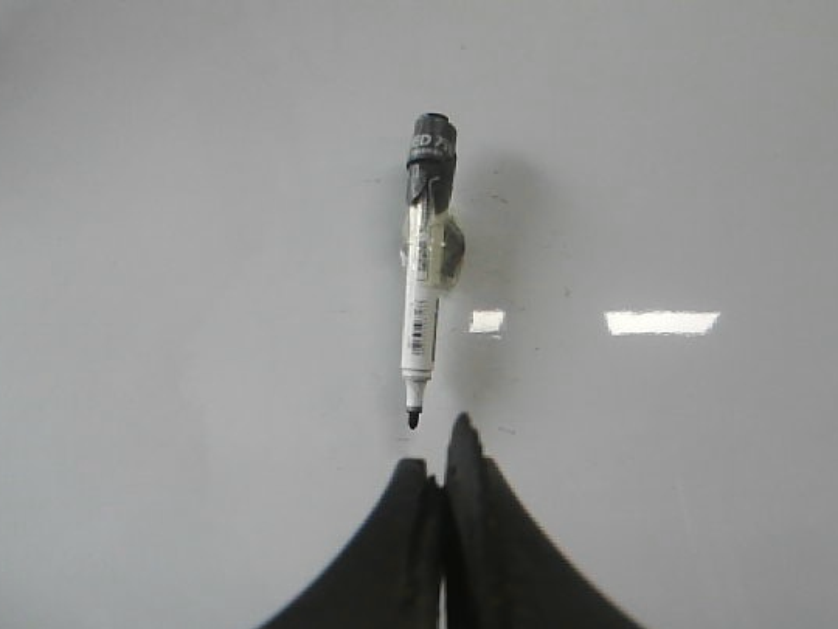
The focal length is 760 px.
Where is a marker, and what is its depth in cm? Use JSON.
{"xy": [433, 241], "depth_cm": 32.8}
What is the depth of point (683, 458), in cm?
35.3
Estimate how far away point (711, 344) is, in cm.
35.6
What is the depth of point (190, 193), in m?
0.355
